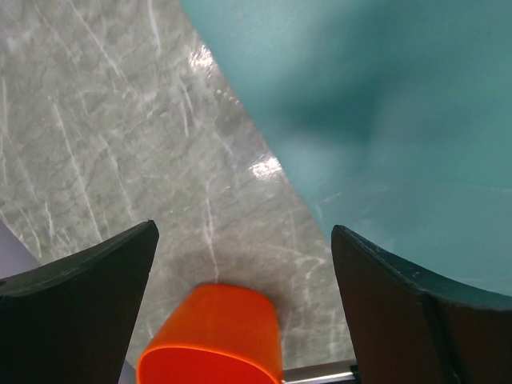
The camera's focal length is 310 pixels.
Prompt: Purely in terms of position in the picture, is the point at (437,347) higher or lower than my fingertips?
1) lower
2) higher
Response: 1

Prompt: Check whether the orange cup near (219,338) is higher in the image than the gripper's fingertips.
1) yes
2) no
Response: 2

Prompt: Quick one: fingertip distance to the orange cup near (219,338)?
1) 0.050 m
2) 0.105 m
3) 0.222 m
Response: 2

